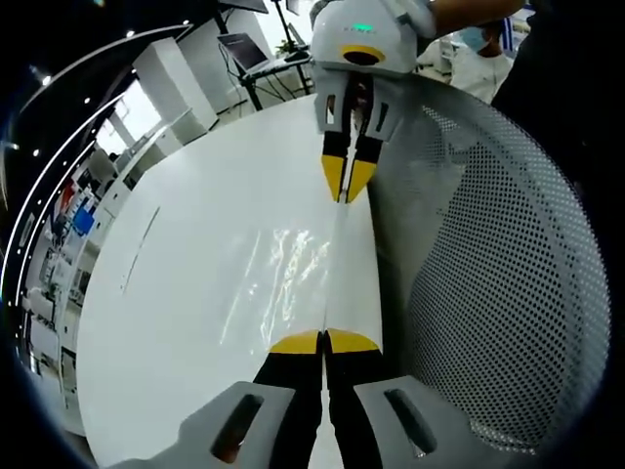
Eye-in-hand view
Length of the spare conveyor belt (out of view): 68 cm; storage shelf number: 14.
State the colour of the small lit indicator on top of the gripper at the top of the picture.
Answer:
Green
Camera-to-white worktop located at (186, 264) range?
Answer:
around 312 millimeters
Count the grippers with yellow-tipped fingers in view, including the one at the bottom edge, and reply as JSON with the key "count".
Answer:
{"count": 2}
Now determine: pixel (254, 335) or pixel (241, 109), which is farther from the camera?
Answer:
pixel (241, 109)
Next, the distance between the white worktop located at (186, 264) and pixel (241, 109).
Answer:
around 4487 millimeters
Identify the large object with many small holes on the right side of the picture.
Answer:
It is a grey mesh basket or bin.
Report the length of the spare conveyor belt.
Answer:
The spare conveyor belt is 68 cm long.
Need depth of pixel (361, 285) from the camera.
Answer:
around 213 millimeters
